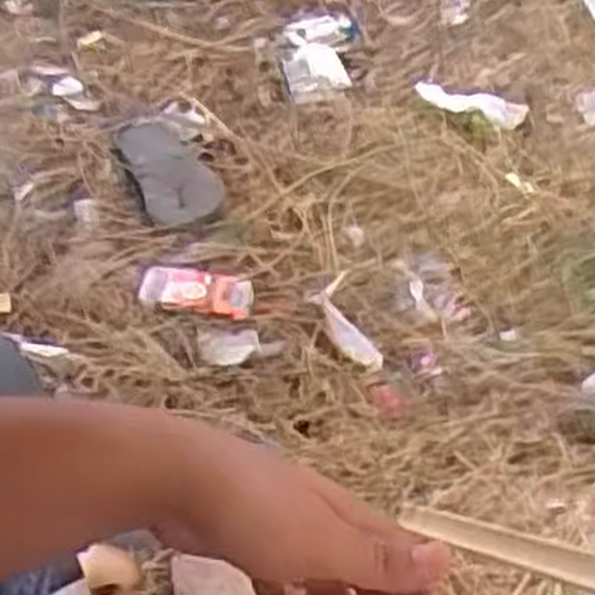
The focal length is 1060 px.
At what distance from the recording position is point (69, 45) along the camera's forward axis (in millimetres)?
1639

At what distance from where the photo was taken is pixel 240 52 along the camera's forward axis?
160.1cm

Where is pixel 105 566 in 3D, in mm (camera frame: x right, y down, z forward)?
(-169, 235, 921)

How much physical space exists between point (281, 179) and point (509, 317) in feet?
1.146

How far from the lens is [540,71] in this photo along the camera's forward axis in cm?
155.3

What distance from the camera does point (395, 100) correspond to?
1.526 m

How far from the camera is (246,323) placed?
119.6 centimetres

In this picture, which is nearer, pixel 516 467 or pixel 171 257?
pixel 516 467

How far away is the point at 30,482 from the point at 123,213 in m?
0.937

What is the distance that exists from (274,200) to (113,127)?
0.279 metres

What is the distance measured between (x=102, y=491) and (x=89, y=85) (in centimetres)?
120.9

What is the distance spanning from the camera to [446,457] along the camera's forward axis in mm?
1055

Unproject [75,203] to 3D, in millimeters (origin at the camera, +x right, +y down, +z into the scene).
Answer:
(-288, -121, 1358)

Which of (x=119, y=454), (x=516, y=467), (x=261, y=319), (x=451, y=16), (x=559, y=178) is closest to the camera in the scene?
(x=119, y=454)

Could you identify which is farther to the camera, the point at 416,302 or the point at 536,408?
the point at 416,302

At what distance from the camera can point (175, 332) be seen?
1180 millimetres

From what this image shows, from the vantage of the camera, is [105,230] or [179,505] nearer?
[179,505]

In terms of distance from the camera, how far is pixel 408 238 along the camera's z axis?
1356 millimetres

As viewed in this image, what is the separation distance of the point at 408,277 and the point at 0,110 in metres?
0.643

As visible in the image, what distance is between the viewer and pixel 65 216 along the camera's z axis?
4.431ft

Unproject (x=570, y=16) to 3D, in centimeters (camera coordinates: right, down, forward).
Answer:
(41.6, -43.0, 163.9)

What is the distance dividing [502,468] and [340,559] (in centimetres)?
61.1

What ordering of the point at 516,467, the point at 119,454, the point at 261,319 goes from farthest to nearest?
the point at 261,319 > the point at 516,467 > the point at 119,454
